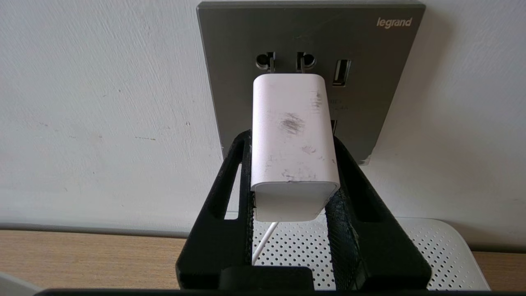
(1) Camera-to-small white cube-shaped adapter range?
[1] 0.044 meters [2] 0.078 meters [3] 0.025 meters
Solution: 2
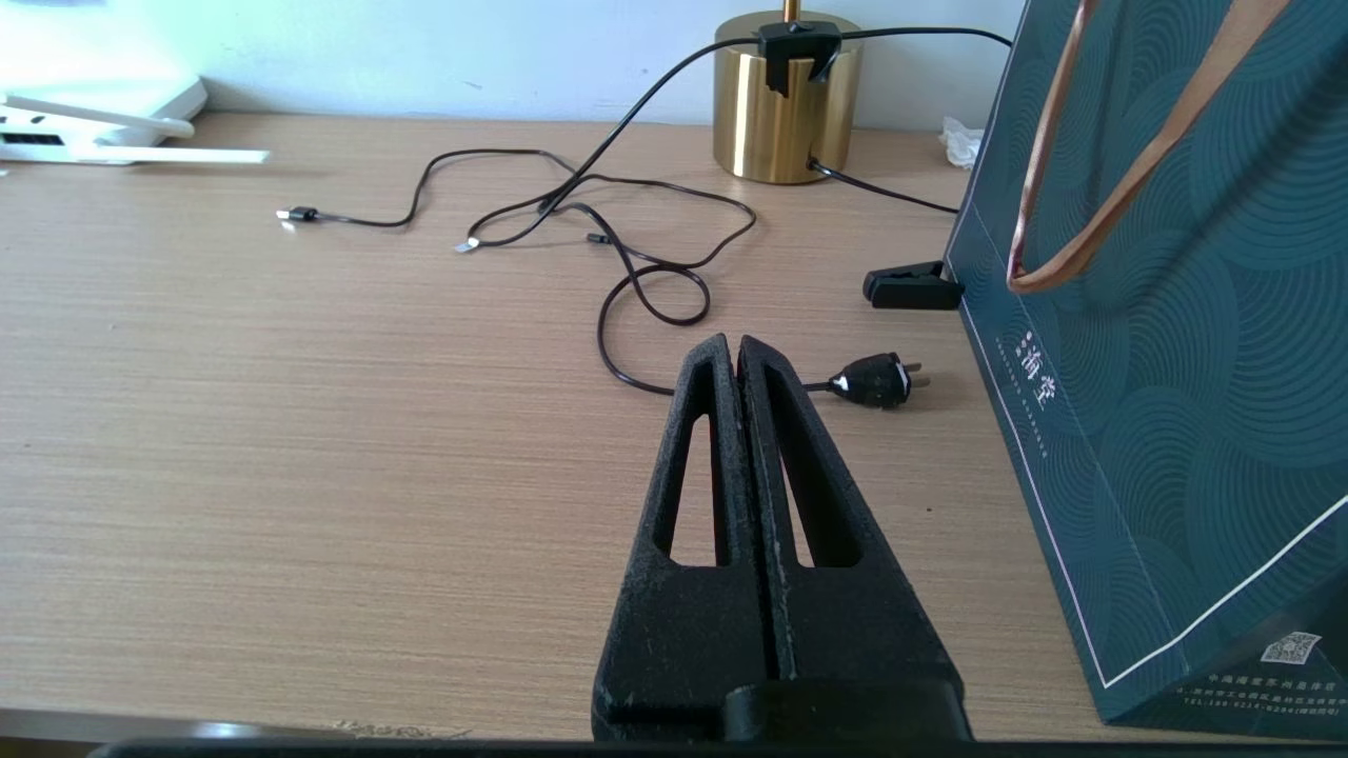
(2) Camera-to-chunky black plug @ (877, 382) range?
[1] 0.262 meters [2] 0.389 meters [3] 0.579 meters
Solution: 2
